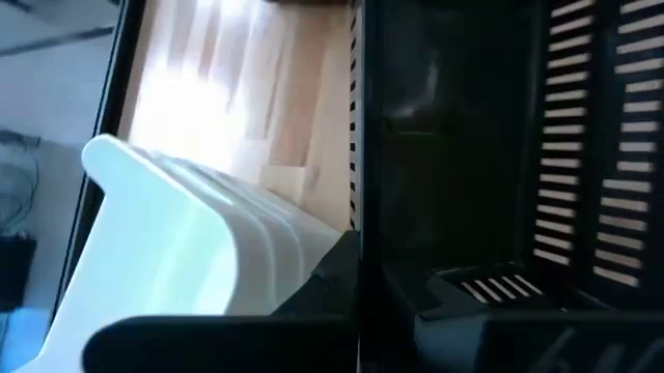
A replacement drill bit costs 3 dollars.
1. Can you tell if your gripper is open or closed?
No, it's not clear from this view.
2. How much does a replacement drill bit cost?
3 dollars
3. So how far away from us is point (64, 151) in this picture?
The depth at point (64, 151) is 2050mm.
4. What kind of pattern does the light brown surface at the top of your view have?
Wood planks
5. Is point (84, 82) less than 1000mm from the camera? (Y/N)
N
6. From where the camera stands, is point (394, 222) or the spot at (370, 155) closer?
Between the spot at (370, 155) and point (394, 222), the nearer to the camera turns out to be the spot at (370, 155).
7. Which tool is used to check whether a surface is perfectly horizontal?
A spirit level
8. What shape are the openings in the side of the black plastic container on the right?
They are narrow, elongated slots arranged in rows.
